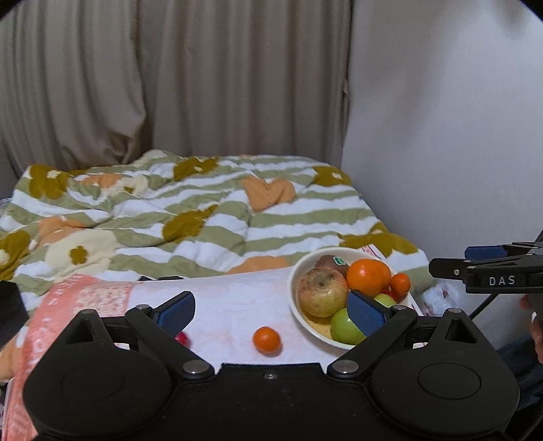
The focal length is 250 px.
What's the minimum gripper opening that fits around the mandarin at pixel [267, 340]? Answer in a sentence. The physical width of the mandarin at pixel [267, 340] comes out to 3.2 centimetres.
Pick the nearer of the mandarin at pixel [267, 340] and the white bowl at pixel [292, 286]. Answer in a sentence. From the camera's viewpoint, the closer of the mandarin at pixel [267, 340] and the white bowl at pixel [292, 286] is the mandarin.
